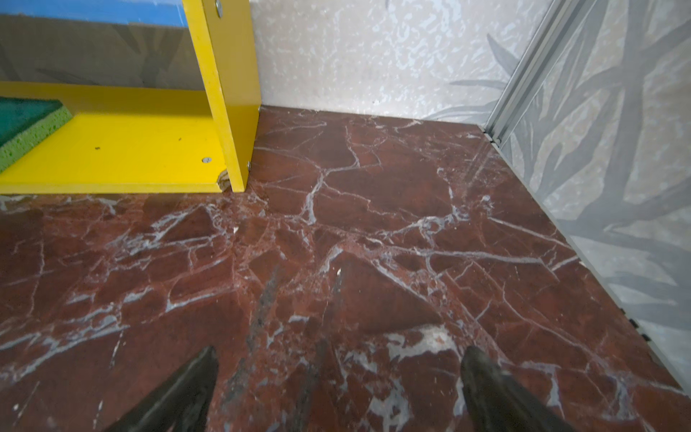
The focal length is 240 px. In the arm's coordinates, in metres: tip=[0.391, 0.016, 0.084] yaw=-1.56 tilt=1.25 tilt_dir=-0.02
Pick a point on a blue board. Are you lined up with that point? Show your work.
Blue board: at (138, 15)
Spot straight below the gripper: (322, 400)
Offset right in the picture ≈ -0.124 m
Offset up in the picture ≈ 0.154 m
Picture right, in the arm's axes = (cos(yaw), sin(yaw)) = (cos(-1.56), sin(-1.56)) = (0.011, -1.000)
Picture up, in the arm's axes = (-sin(yaw), cos(yaw)) = (1.000, 0.011)
Move = offset right · picture right + offset up · picture up = -0.124 · (0.011, -1.000) + 0.154 · (1.000, 0.011) = (0.153, 0.126) m
Goal = tip + move = (0.391, 0.016) + (0.153, 0.126) = (0.544, 0.142) m
Length of the move = √(0.153² + 0.126²) = 0.198 m
Lined up (within 0.02 m)? 0.198 ≥ 0.02, so no
